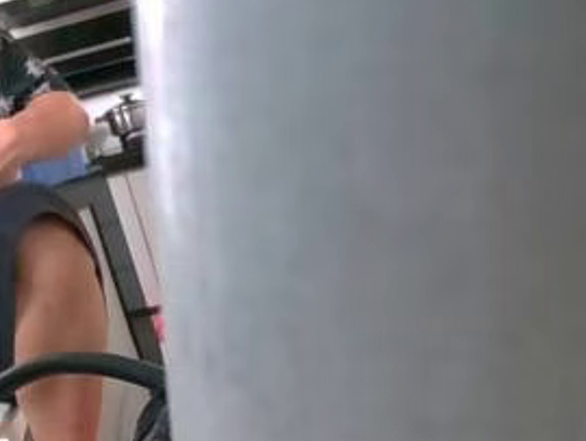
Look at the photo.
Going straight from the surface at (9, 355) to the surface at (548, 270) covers 107.4 cm.
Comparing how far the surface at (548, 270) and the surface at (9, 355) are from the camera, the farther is the surface at (9, 355).
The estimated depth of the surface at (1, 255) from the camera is 101.6 cm.
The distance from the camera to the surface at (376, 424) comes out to 5.1 cm.
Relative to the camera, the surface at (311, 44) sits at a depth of 4.7 cm.
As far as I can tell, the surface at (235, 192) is 5.2 cm from the camera.
